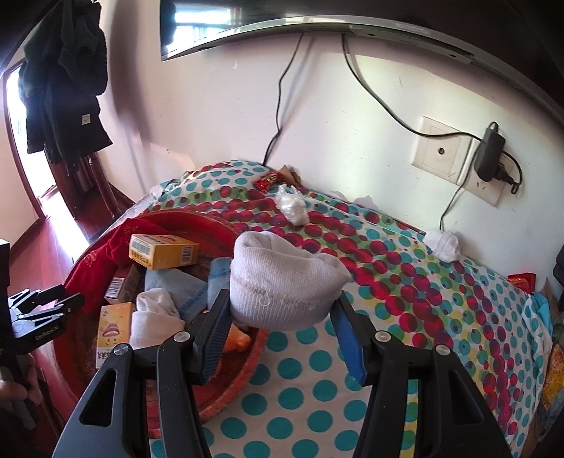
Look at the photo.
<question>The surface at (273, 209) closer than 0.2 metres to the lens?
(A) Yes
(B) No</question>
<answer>B</answer>
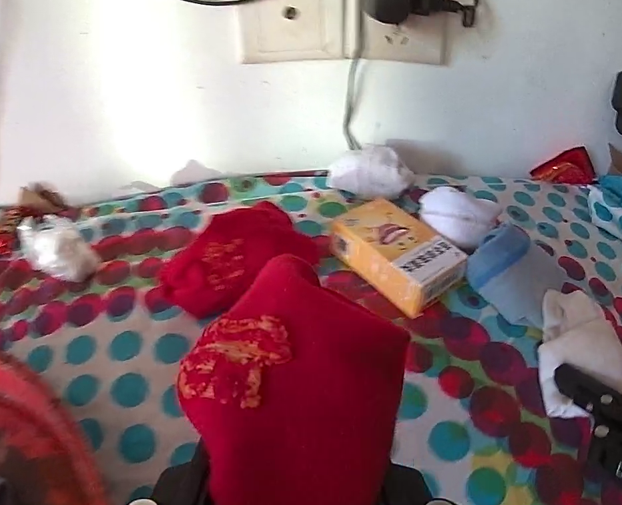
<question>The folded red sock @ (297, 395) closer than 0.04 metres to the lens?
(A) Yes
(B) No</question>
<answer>B</answer>
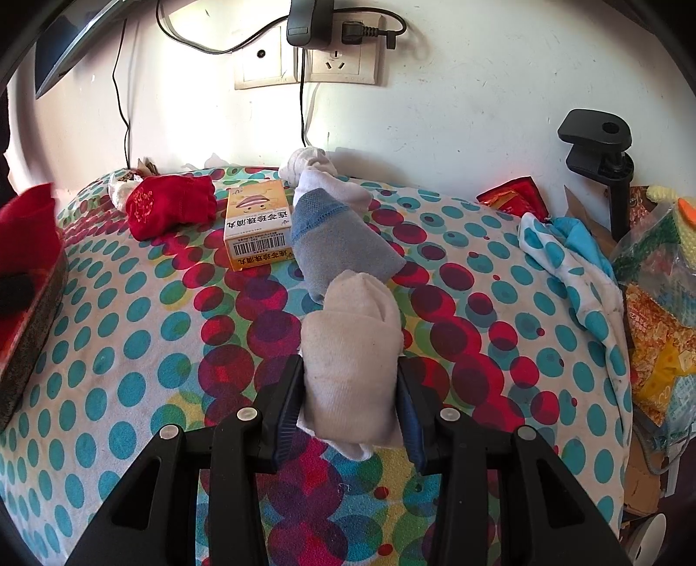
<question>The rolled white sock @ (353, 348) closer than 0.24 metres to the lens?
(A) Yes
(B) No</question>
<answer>A</answer>
